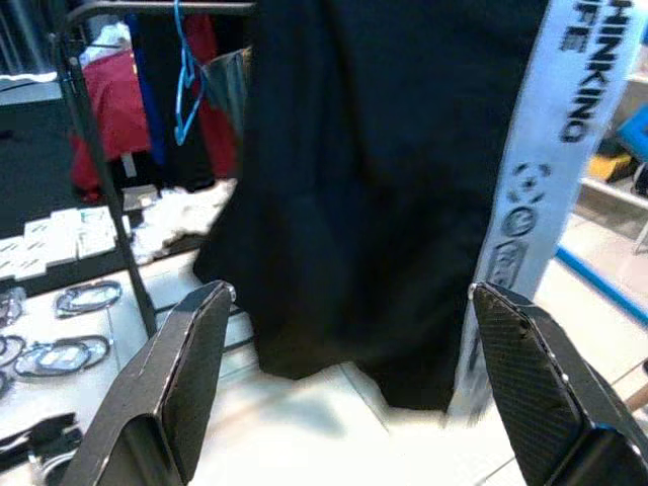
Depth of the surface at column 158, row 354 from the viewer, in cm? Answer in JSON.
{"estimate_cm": 7.7}

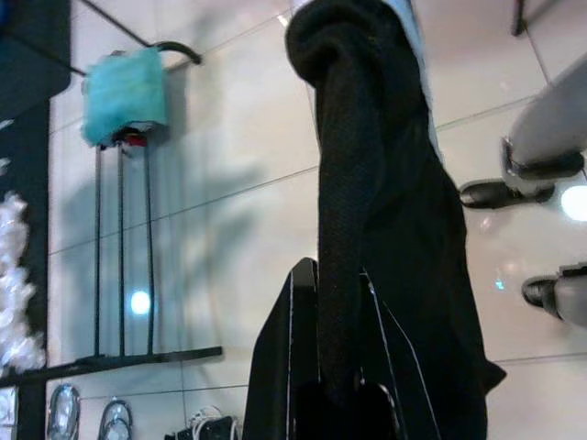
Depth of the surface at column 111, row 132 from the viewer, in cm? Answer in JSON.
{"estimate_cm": 112.3}

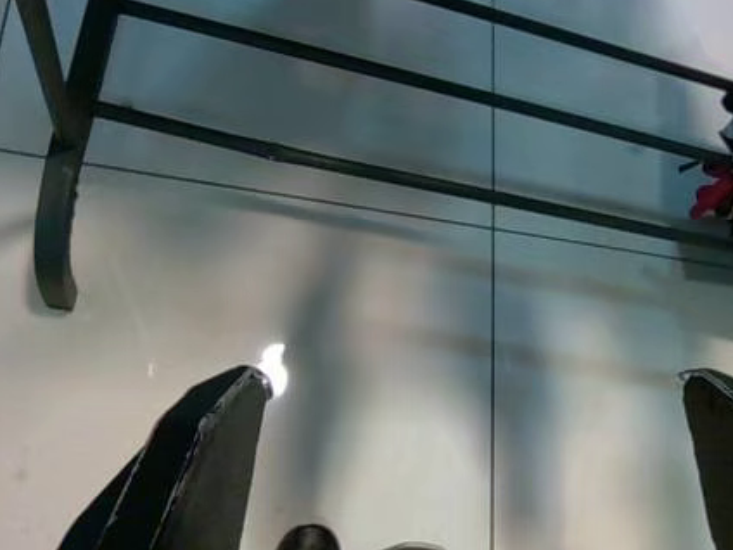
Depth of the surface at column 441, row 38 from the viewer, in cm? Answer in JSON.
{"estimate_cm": 82.4}

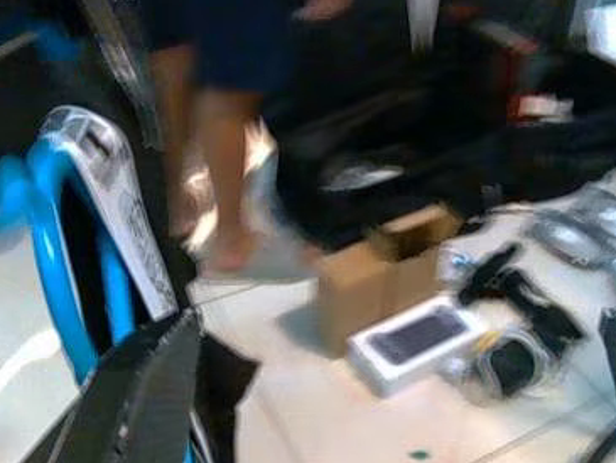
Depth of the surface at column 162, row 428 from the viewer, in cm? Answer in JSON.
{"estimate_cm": 8.9}

